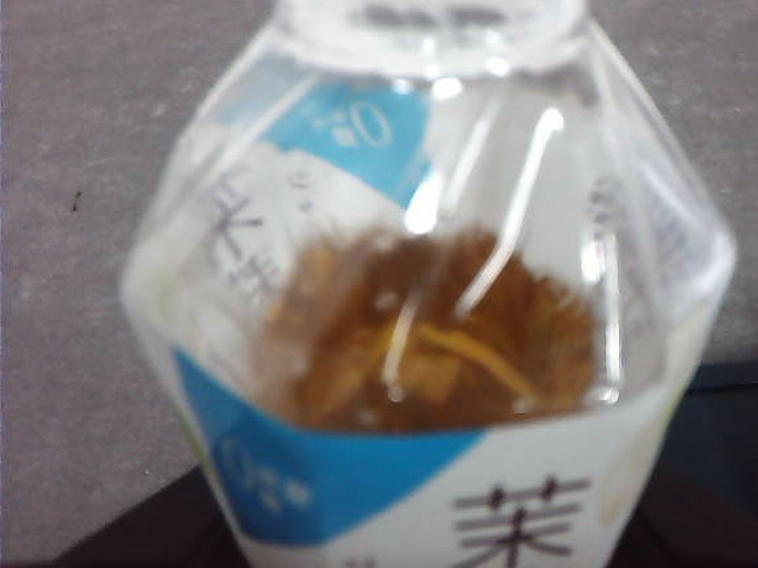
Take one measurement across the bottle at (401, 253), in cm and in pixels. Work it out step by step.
Real span ≈ 29.9 cm
Opposite edges: (131, 253), (733, 253)
Span in pixels = 733 - 131 = 602 px
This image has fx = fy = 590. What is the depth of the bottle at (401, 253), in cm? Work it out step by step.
Distance = focal length × real span / span in pixels = 590 × 29.9 / 602 = 29.3 cm
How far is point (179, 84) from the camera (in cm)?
40.6
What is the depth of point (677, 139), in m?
0.36
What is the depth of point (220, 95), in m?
0.40
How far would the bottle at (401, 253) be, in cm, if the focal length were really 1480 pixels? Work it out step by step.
Distance = focal length × real span / span in pixels = 1480 × 29.9 / 602 = 73.5 cm
